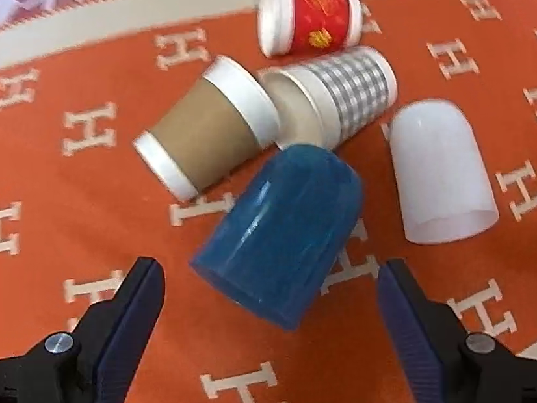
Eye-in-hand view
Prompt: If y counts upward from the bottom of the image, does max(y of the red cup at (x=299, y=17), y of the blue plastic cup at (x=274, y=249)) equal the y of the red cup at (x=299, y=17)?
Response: yes

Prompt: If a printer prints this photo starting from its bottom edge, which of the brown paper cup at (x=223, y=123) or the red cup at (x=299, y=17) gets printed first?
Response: the brown paper cup

